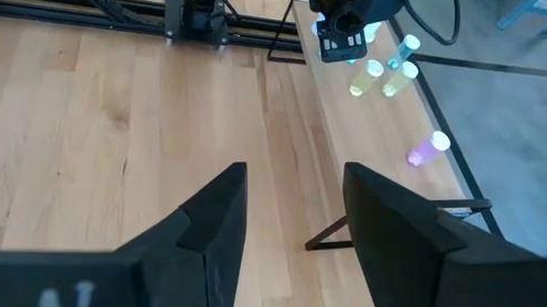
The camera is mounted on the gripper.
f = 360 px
Q: which way from the jaws is the pink bottle at column 437, row 144 in the image, right or left?
A: right
Q: Relative to the gripper, is the small bottle at column 373, row 68 positioned on the left or the right in this image?
A: right
Q: Tell me whether the small bottle at column 373, row 68 needs to go down or up in the image to reach the pink bottle at column 437, row 144.
A: down
